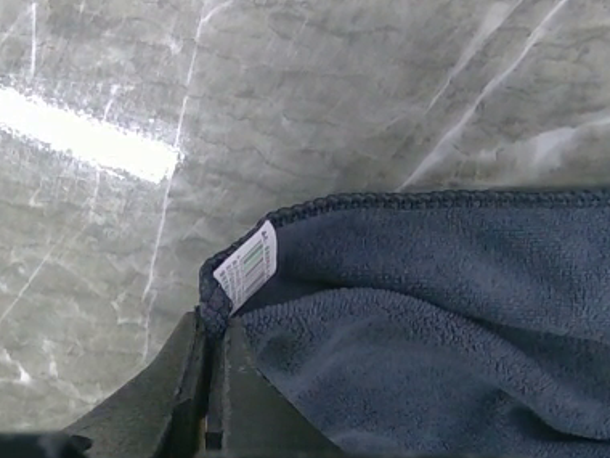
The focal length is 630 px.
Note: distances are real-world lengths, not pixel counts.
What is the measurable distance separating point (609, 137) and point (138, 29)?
0.481 feet

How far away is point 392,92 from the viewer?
0.636ft

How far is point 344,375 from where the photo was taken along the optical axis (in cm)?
20.9

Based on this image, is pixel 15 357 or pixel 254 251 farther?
pixel 15 357

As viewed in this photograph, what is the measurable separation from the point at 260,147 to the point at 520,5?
0.278ft

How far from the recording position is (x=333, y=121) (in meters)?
0.20

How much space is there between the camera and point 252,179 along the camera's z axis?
0.20 meters

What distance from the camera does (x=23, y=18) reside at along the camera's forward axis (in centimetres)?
17.8

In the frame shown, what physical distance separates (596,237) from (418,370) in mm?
69

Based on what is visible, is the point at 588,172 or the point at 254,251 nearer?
the point at 254,251

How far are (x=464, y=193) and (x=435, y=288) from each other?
3.0cm

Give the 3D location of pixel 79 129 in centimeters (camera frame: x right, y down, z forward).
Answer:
(-7.0, -3.1, 19.0)

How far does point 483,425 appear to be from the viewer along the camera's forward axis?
22.6 centimetres

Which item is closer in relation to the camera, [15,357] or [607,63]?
[607,63]

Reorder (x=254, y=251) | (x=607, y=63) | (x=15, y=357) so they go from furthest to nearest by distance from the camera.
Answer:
(x=15, y=357)
(x=607, y=63)
(x=254, y=251)

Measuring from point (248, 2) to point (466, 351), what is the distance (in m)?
0.13

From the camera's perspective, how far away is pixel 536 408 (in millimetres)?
216

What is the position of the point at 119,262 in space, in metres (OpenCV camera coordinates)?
(-0.063, 0.011, 0.206)

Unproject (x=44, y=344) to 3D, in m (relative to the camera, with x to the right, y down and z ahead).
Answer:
(-0.093, 0.041, 0.215)

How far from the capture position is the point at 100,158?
0.636 feet

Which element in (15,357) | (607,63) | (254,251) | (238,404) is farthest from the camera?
(15,357)

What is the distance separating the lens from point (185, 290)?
0.694 feet

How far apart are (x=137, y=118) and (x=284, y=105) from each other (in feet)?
0.15
